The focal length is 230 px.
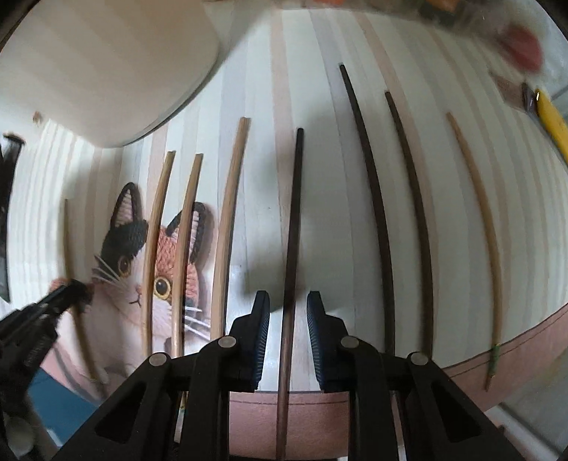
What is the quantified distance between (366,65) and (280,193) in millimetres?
120

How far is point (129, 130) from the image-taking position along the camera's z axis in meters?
0.131

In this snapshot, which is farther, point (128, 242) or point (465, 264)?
point (128, 242)

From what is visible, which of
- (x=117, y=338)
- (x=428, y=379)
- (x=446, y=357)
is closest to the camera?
(x=428, y=379)

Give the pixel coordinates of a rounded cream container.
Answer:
[114,61]

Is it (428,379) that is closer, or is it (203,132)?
(428,379)

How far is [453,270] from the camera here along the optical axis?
0.114 meters

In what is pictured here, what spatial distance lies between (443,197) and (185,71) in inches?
7.49

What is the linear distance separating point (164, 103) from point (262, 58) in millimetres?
80

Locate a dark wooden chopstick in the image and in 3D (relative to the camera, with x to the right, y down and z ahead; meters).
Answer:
(294,218), at (0.006, -0.007, 0.127)

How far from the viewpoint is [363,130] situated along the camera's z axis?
127 millimetres

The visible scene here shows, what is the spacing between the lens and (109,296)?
134 millimetres

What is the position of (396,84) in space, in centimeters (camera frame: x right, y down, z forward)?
(8.1, -10.7, 12.8)

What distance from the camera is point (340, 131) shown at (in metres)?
0.128

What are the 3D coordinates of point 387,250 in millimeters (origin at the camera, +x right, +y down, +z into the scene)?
(59, 11, 121)

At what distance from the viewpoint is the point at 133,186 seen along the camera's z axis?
0.459ft

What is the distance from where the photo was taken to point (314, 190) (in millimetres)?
127

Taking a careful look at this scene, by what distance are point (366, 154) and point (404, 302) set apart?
9.1 centimetres

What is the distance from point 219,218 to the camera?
130 millimetres
